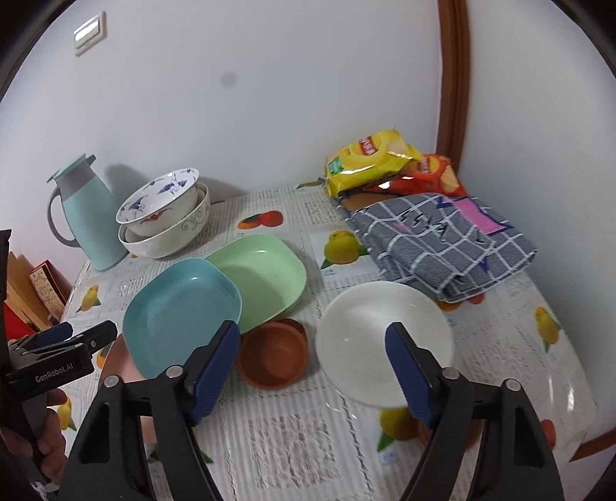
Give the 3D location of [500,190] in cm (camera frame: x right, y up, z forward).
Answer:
(43.2, 16.7, 40.1)

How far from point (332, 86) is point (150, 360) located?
0.550 metres

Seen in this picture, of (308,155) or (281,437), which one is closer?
(281,437)

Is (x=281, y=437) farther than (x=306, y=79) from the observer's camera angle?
No

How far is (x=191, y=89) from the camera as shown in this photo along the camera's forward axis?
32.2 cm

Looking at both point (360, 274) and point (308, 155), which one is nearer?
point (360, 274)

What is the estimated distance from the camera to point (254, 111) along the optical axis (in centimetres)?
39.4

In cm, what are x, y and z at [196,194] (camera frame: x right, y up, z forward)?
(-20.4, 12.1, 36.9)

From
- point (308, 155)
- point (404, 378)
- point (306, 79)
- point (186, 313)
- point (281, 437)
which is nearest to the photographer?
point (404, 378)

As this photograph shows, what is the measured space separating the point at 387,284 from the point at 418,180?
0.269 metres

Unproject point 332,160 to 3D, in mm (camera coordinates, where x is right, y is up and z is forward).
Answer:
(36, 193, 420)

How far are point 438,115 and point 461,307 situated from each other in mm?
508

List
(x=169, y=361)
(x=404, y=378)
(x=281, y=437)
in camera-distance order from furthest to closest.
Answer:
(x=169, y=361), (x=281, y=437), (x=404, y=378)

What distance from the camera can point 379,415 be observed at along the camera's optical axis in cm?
18.5

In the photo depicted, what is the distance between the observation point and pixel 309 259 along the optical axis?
33.6cm

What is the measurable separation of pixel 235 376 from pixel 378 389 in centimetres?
14.8

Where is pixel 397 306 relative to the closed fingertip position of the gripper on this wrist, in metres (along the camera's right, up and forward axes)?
(0.083, -0.007, 0.095)

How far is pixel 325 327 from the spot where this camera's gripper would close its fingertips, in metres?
0.075

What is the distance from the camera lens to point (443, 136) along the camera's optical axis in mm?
490

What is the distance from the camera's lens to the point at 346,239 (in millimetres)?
352

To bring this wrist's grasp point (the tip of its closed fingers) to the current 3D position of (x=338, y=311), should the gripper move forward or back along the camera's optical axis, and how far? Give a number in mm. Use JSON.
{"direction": "forward", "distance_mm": 86}

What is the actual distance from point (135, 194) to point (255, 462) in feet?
1.623

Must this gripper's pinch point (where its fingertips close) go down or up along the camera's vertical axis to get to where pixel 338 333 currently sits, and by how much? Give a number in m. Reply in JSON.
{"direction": "down", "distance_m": 0.028}

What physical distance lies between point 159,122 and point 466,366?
640mm

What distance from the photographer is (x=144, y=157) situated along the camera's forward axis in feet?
1.234

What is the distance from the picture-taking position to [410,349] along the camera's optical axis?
0.282ft

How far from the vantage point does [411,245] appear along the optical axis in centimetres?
26.2
